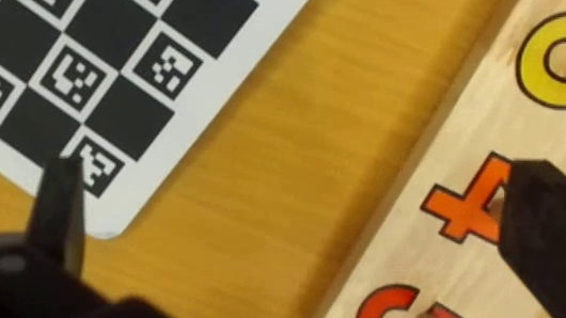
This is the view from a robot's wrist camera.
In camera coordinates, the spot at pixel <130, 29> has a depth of 21 cm.
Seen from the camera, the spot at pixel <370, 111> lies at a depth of 24 cm.
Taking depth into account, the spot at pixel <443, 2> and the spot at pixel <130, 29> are 9 cm apart.
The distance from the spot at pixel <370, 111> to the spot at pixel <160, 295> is 9 cm.
